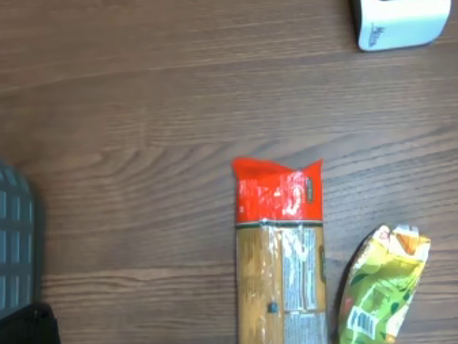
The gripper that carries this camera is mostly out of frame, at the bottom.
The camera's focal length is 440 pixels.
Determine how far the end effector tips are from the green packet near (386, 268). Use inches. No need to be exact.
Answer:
13 inches
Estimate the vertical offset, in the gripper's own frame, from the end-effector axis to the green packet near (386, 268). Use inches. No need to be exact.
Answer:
down by 7 inches
